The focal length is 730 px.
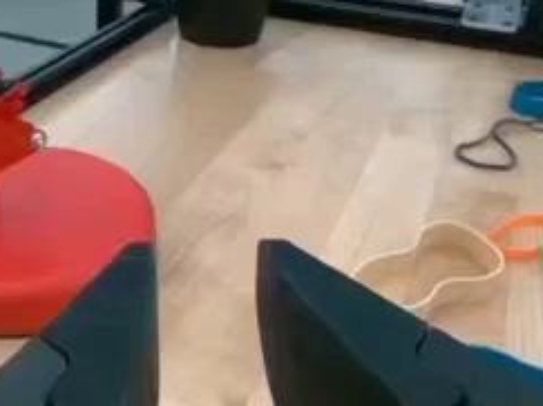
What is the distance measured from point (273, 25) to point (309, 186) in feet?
1.061

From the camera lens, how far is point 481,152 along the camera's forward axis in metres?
0.538

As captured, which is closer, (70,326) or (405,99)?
(70,326)

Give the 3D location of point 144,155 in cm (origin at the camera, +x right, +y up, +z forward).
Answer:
(-8.8, 3.3, 49.4)

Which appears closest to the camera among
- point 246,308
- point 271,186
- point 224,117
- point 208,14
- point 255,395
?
point 255,395

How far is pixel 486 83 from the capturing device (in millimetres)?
655

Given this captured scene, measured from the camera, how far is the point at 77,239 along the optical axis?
1.166ft

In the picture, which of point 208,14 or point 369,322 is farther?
point 208,14

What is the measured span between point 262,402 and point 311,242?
12.6 cm

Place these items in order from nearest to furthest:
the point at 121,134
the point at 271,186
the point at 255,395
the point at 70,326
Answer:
the point at 70,326 → the point at 255,395 → the point at 271,186 → the point at 121,134

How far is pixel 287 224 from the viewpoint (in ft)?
1.436

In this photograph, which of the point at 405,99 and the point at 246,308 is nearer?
the point at 246,308

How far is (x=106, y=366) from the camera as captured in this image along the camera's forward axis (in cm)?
6.7

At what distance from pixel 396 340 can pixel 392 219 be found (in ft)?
1.251

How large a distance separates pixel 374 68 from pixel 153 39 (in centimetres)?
21.0

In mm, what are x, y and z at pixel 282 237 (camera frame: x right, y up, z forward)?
(4, -19, 425)

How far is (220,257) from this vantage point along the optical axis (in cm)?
40.2

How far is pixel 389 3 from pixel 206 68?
256mm

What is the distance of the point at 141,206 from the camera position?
0.391 m

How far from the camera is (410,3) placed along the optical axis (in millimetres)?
792

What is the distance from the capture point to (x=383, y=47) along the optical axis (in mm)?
718

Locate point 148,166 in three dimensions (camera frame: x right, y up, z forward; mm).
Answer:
(-83, 24, 479)

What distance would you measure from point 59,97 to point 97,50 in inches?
3.14
